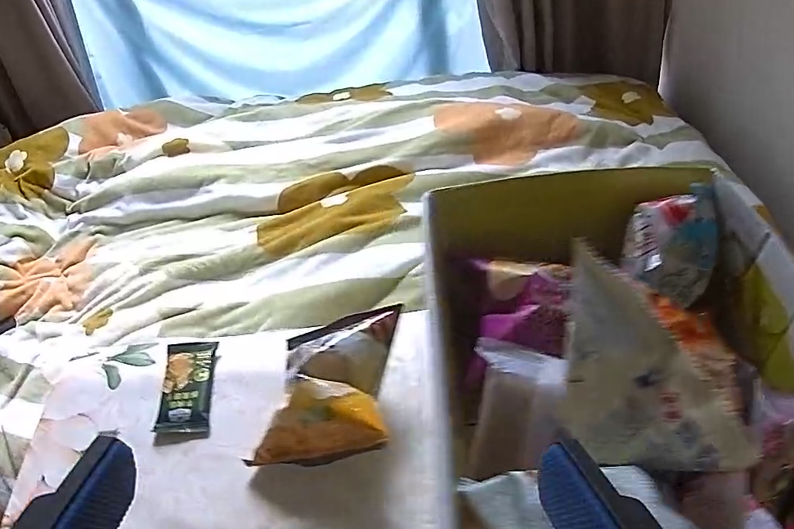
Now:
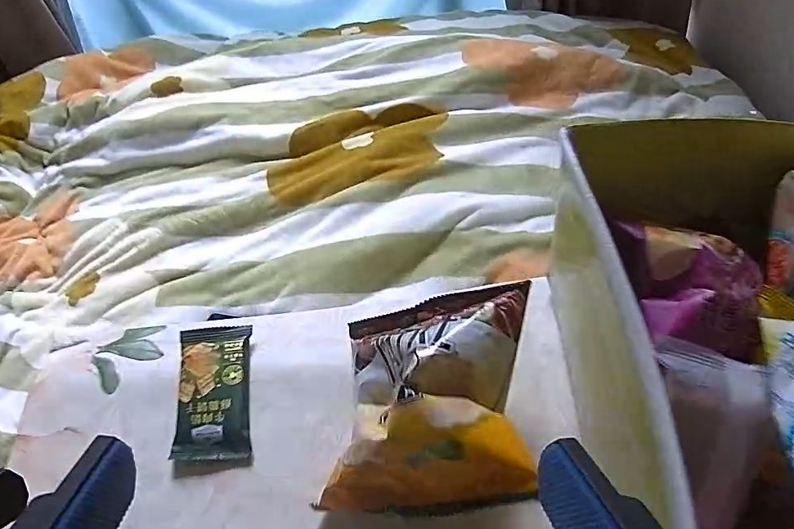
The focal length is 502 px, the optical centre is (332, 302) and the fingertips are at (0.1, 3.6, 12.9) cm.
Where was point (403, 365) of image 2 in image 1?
[302, 360]
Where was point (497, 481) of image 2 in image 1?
[358, 438]
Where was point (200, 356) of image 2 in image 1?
[180, 362]
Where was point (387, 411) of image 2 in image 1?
[291, 390]
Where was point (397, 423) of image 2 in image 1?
[293, 397]
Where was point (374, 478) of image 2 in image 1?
[281, 438]
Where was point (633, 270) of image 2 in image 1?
[478, 293]
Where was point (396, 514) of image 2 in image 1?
[297, 464]
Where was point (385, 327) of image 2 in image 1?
[307, 340]
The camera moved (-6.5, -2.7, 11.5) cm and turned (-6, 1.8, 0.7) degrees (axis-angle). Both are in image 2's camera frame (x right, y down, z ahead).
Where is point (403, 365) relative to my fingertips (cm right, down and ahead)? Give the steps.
Match in image 1: (302, 360)
Lens distortion: small
Corrected for the turn = (302, 360) rotated by (6, -1.8, -0.7) degrees = (287, 308)
Parallax in x = 287 - 403 = -116 px
Pixels from centre = 287 - 332 = -45 px
Depth = (focal length × move right - pixels from centre × move ahead) / parallax = (502 × (-6.5) - (-45) × 11.5) / (-116) = (-3263 - (-517.5)) / (-116) = -2745.5 / (-116) = 23.7 cm
Right of the camera = (x - centre x) × depth / focal length = (403 - 332) × 23.7 / 502 = 3.4 cm
Down from the camera = (y - centre y) × depth / focal length = (365 - 302) × 23.7 / 502 = 3.0 cm
Offset = (right, down, depth) - fingertips = (3.4, 3.0, 23.7) - (0.1, 3.6, 12.9) = (3.3, -0.6, 10.8) cm
Between the fingers? no
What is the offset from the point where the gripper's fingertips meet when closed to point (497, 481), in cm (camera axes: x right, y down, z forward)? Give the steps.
Match in image 1: (358, 438)
Lens distortion: too large to triangulate
Depth ≈ 19.9 cm
Right of the camera ≈ 7.1 cm
Down from the camera ≈ 7.7 cm
Offset = (right, down, depth) - fingertips = (7.1, 7.7, 19.9) - (0.1, 3.6, 12.9) = (7.0, 4.1, 7.0) cm
Between the fingers? no
